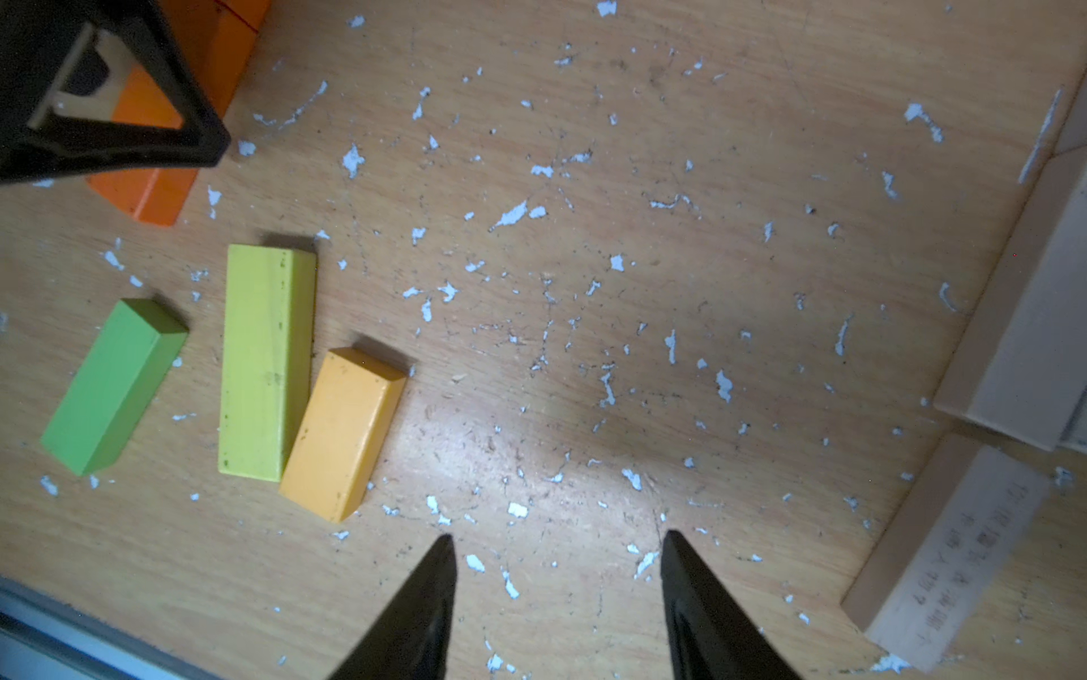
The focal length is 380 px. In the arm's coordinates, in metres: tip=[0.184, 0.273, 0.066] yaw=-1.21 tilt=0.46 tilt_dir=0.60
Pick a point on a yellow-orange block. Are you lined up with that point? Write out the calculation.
Yellow-orange block: pixel (344, 433)
Spot straight below the gripper: (566, 467)
Error right in the image ~ -0.086 m
Error up in the image ~ 0.014 m
Image right, in the arm's axes = (cos(yaw), sin(yaw)) = (cos(-1.21), sin(-1.21)) = (0.353, -0.936)
Image up, in the arm's axes = (-sin(yaw), cos(yaw)) = (0.936, 0.353)
Move = error right * image right + error up * image up = -0.086 * (0.353, -0.936) + 0.014 * (0.936, 0.353) = (-0.017, 0.085) m
New position = tip + move = (0.184, 0.273) + (-0.017, 0.085) = (0.167, 0.358) m
Length of the move = sqrt((-0.017)**2 + 0.085**2) = 0.087 m
Lined up (within 0.02 m)? 0.087 >= 0.02, so no
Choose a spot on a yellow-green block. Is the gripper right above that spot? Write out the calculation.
Yellow-green block: pixel (268, 361)
Spot straight below the gripper: (566, 467)
Error right in the image ~ -0.120 m
Error up in the image ~ 0.041 m
Image right, in the arm's axes = (cos(yaw), sin(yaw)) = (cos(-1.21), sin(-1.21)) = (0.353, -0.936)
Image up, in the arm's axes = (-sin(yaw), cos(yaw)) = (0.936, 0.353)
Move = error right * image right + error up * image up = -0.120 * (0.353, -0.936) + 0.041 * (0.936, 0.353) = (-0.004, 0.127) m
New position = tip + move = (0.184, 0.273) + (-0.004, 0.127) = (0.180, 0.400) m
Length of the move = sqrt((-0.004)**2 + 0.127**2) = 0.127 m
Lined up (within 0.02 m)? 0.127 >= 0.02, so no
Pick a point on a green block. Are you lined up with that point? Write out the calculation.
Green block: pixel (115, 385)
Spot straight below the gripper: (566, 467)
Error right in the image ~ -0.195 m
Error up in the image ~ 0.030 m
Image right, in the arm's axes = (cos(yaw), sin(yaw)) = (cos(-1.21), sin(-1.21)) = (0.353, -0.936)
Image up, in the arm's axes = (-sin(yaw), cos(yaw)) = (0.936, 0.353)
Move = error right * image right + error up * image up = -0.195 * (0.353, -0.936) + 0.030 * (0.936, 0.353) = (-0.041, 0.193) m
New position = tip + move = (0.184, 0.273) + (-0.041, 0.193) = (0.143, 0.466) m
Length of the move = sqrt((-0.041)**2 + 0.193**2) = 0.197 m
Lined up (within 0.02 m)? 0.197 >= 0.02, so no
